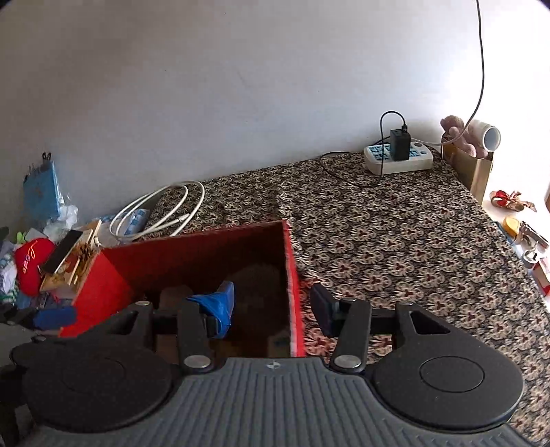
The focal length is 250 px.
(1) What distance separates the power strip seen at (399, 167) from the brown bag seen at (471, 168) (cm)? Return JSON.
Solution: {"estimate_cm": 18.0}
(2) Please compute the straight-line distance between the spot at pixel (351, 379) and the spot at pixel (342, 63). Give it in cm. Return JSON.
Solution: {"estimate_cm": 63.1}
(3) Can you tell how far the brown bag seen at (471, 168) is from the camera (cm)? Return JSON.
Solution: {"estimate_cm": 44.6}
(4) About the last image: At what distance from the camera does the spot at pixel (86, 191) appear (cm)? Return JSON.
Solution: {"estimate_cm": 67.4}
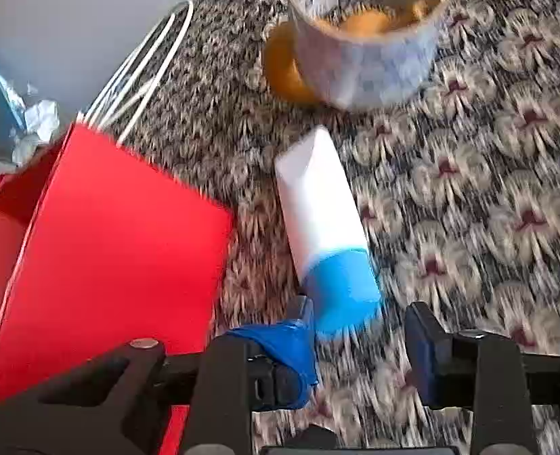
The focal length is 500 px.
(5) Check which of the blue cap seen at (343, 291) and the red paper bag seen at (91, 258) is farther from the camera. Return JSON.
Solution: {"estimate": "red paper bag"}
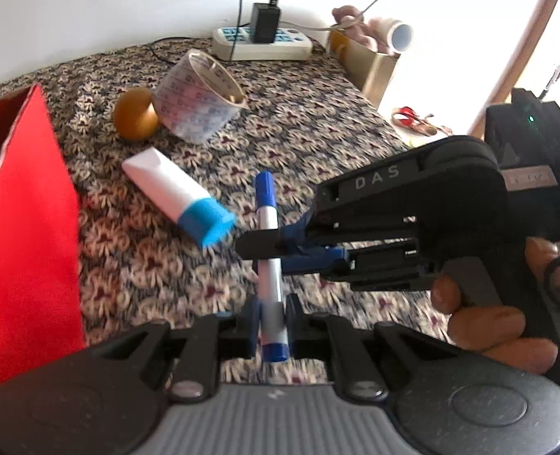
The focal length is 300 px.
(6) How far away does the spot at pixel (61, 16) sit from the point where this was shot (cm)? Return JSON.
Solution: {"estimate_cm": 32.7}
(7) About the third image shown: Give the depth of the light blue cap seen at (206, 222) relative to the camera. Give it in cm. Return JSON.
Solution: {"estimate_cm": 22.5}
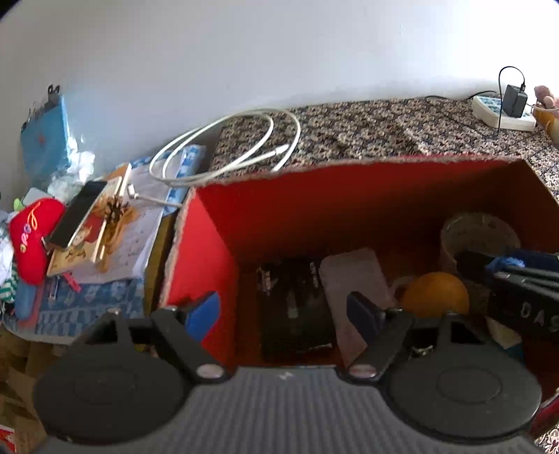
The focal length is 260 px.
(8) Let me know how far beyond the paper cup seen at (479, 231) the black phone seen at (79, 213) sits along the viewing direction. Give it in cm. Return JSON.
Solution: {"estimate_cm": 16.7}
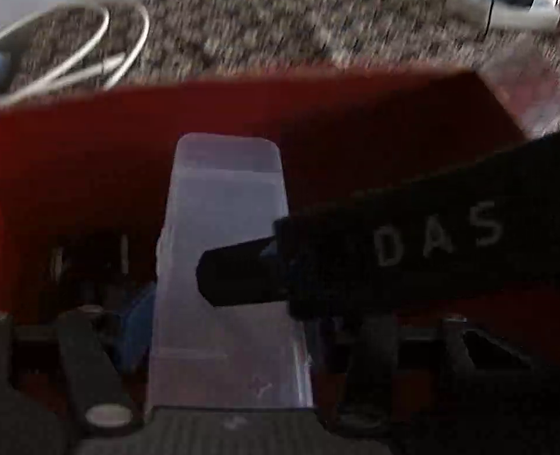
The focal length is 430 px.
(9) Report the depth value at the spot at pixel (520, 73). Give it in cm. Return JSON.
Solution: {"estimate_cm": 29.8}
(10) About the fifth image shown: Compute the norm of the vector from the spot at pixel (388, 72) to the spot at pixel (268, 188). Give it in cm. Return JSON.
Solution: {"estimate_cm": 9.6}
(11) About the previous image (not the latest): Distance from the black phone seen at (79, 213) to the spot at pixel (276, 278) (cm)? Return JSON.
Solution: {"estimate_cm": 40.5}
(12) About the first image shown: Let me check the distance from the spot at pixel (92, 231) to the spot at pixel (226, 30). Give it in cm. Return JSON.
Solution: {"estimate_cm": 63.1}
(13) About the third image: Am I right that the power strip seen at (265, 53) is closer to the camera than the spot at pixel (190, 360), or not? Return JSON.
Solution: {"estimate": false}
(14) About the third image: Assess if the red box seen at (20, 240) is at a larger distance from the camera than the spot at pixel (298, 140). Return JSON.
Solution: {"estimate": false}
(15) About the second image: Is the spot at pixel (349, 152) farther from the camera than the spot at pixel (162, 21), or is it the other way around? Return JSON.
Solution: {"estimate": "spot at pixel (162, 21)"}
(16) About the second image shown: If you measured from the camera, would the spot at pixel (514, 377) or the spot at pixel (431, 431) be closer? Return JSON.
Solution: {"estimate": "spot at pixel (514, 377)"}
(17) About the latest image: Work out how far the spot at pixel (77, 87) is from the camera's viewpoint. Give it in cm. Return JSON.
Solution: {"estimate_cm": 35.4}
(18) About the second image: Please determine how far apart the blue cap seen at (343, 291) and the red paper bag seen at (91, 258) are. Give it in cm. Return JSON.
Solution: {"estimate_cm": 14.0}
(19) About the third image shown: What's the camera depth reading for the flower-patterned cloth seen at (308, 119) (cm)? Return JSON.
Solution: {"estimate_cm": 36.3}
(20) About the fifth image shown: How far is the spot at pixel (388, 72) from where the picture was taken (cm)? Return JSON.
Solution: {"estimate_cm": 20.0}
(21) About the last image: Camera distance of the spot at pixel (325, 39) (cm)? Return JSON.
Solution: {"estimate_cm": 42.2}
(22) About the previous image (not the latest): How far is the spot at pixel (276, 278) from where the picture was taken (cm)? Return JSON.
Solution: {"estimate_cm": 23.9}
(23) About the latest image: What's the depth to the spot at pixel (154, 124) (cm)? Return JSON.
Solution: {"estimate_cm": 20.0}
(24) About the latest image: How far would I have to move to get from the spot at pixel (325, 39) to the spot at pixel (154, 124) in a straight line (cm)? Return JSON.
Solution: {"estimate_cm": 28.8}
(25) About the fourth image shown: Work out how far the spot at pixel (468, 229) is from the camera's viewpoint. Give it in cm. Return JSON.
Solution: {"estimate_cm": 20.3}
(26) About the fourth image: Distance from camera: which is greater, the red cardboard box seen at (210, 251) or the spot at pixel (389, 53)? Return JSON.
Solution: {"estimate": "spot at pixel (389, 53)"}
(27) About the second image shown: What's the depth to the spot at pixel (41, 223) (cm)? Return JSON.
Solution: {"estimate_cm": 24.6}
